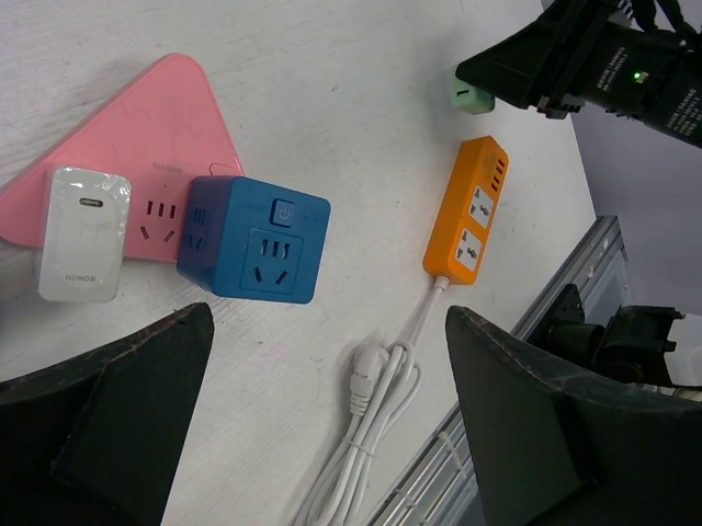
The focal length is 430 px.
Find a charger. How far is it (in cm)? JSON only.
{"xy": [80, 232], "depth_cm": 17.4}
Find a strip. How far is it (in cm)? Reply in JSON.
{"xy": [466, 213], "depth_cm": 42.5}
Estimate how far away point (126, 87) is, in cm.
22.8
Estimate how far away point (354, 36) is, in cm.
37.6
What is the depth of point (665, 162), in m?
0.63
